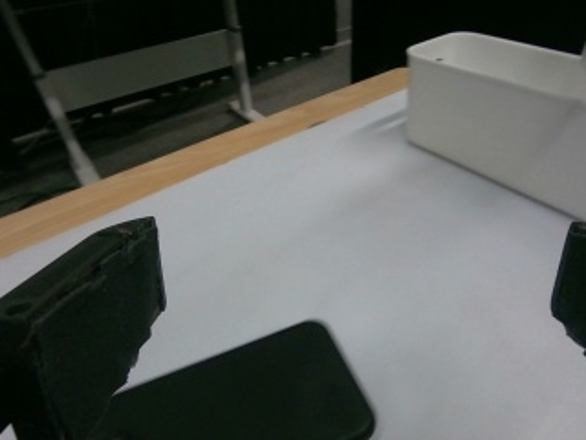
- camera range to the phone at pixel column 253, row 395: 21.2 centimeters
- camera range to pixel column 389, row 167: 38.7 centimeters
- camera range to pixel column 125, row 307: 7.7 centimeters
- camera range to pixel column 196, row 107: 207.6 centimeters
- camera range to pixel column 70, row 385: 6.3 centimeters
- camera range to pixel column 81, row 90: 152.6 centimeters
